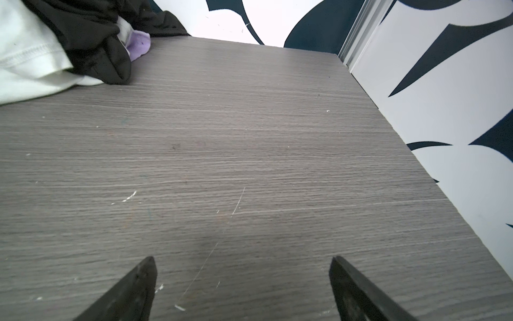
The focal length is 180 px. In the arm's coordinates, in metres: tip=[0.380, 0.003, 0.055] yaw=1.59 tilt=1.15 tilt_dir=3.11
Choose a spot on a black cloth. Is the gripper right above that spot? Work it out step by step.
Black cloth: at (81, 21)
Where the gripper would land: (238, 277)
Gap right in the picture ≈ -0.176 m
Gap up in the picture ≈ 0.210 m
Picture right, in the arm's axes = (cos(yaw), sin(yaw)) = (cos(1.59), sin(1.59)) = (-0.019, 1.000)
Picture up, in the arm's axes = (-sin(yaw), cos(yaw)) = (-1.000, -0.019)
Move = gap right · picture right + gap up · picture up = -0.176 · (-0.019, 1.000) + 0.210 · (-1.000, -0.019) = (-0.207, -0.180) m
Target = tip + move = (0.380, 0.003) + (-0.207, -0.180) = (0.173, -0.177) m
Distance to move = √((-0.207)² + (-0.180)²) = 0.274 m
Lined up (within 0.02 m)? 0.274 ≥ 0.02, so no
